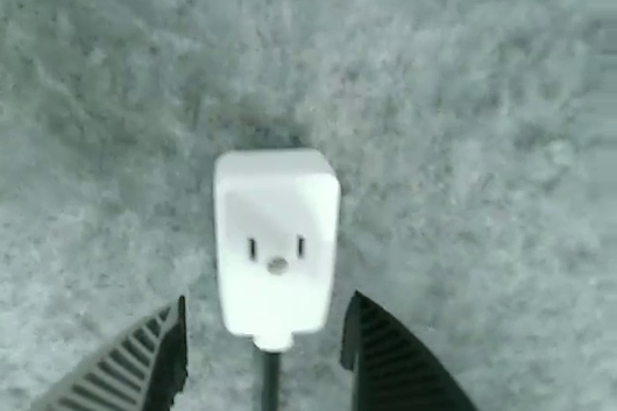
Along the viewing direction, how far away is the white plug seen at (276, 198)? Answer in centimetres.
13.6
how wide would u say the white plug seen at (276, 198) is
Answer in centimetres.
3.2
